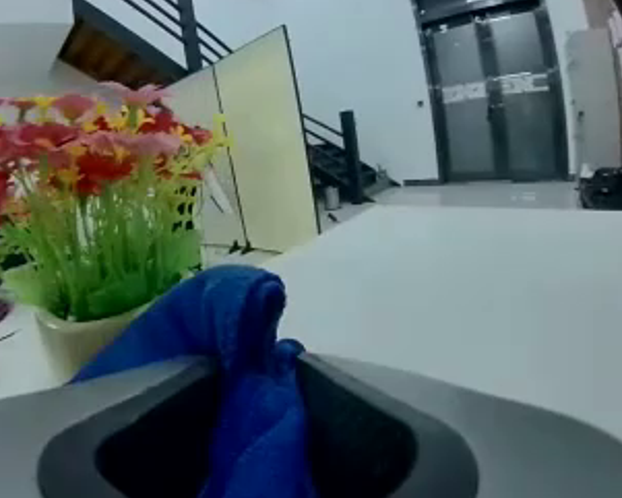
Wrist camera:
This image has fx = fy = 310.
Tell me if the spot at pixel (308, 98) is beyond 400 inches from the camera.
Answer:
Nope.
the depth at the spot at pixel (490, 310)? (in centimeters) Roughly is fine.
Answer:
The camera is 24 centimeters from the spot at pixel (490, 310).
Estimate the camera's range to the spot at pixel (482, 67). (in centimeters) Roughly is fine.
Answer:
396 centimeters, roughly.
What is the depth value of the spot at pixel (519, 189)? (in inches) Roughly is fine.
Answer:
About 154 inches.
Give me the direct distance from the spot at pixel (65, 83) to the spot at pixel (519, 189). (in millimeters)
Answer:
About 6308 millimeters.
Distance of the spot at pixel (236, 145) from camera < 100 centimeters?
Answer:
Nope.
